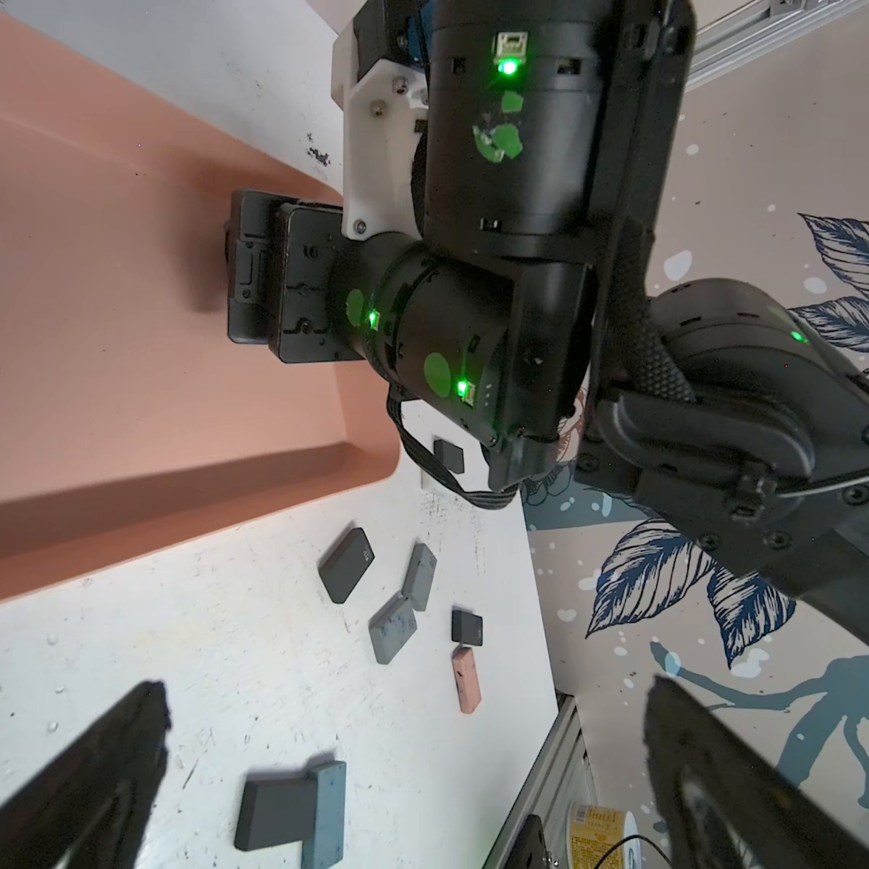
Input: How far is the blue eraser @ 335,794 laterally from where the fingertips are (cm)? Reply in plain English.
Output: I need to move sideways to line up with the blue eraser @ 335,794, and the move is 3.8 centimeters left.
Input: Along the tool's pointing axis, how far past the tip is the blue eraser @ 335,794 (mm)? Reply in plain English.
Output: In the gripper's forward direction, the gap from the tips to the blue eraser @ 335,794 measures 96 millimeters.
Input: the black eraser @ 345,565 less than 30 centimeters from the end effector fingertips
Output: yep
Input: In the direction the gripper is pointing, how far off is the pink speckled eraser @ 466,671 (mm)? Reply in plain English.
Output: Looking down the gripper's axis, the fingertips are behind the pink speckled eraser @ 466,671 by 230 millimeters.
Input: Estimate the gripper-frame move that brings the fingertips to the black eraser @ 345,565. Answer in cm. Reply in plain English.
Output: In the end effector's own frame, reaching the black eraser @ 345,565 takes a move of 3.8 centimeters left, 13.4 centimeters down and 18.5 centimeters forward.
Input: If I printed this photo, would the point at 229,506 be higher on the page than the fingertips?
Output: Yep.
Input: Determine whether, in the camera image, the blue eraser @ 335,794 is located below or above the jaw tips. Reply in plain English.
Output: In the camera image, the blue eraser @ 335,794 is below the jaw tips.
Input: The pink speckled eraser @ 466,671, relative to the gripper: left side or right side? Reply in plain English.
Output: The lateral correction needed for the pink speckled eraser @ 466,671 is to the right.
